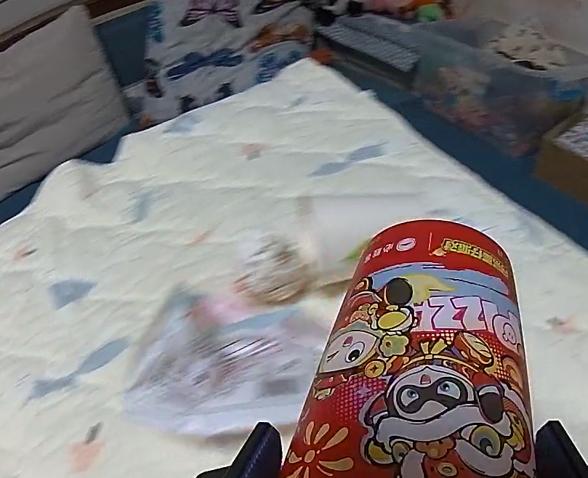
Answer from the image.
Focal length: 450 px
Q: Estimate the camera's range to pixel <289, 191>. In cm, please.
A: 42.5 centimetres.
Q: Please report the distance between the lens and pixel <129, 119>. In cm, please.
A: 143.3 centimetres.
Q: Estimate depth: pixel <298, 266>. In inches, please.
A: 11.6 inches.
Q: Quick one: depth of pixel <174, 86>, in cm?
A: 139.6 centimetres.
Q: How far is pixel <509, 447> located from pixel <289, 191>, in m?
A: 0.357 metres.
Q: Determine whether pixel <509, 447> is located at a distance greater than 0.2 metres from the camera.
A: No.
